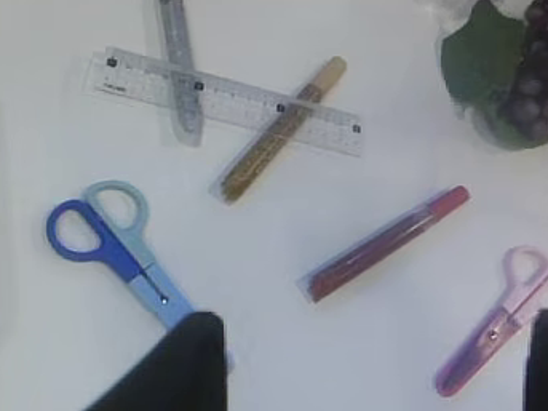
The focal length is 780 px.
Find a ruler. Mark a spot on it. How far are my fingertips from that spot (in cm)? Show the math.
Where the fingertips would meet: pixel (378, 363), depth ≈ 12.0 cm
Ruler: pixel (119, 72), depth ≈ 45.0 cm
Ahead = object depth − fingertip depth = 45.0 − 12.0 = 33.0 cm
Right of the fingertips ≈ -14.2 cm
Down from the fingertips ≈ -7.9 cm
Distance = √(ahead² + right² + down²) = √(33.0² + (-14.2)² + (-7.9)²) = 36.8 cm
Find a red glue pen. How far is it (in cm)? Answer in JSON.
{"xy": [350, 264], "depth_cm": 45.2}
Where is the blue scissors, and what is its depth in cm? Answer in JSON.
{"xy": [123, 248], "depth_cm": 41.2}
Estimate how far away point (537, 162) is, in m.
0.554
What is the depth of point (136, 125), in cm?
45.2
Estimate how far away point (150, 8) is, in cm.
49.1
